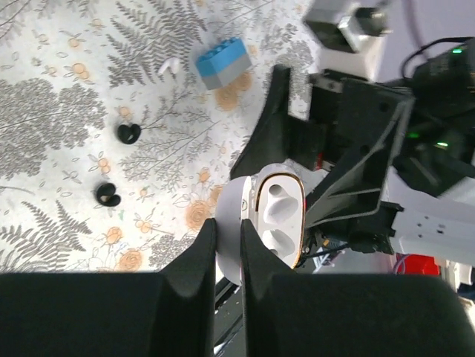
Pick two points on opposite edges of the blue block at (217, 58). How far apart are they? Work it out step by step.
Real size ≈ 6.9 cm
Opposite edges: (198, 71), (242, 42)
Apparent size = √((242 - 198)² + (71 - 42)²) = 53 px
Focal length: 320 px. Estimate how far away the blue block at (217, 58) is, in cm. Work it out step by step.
Depth = focal length × real size / apparent size = 320 × 6.9 / 53 = 41.7 cm
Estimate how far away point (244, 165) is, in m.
0.317
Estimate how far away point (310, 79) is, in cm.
30.0
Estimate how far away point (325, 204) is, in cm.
25.6
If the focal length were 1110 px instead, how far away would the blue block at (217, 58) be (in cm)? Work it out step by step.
Depth = focal length × real size / apparent size = 1110 × 6.9 / 53 = 144.5 cm
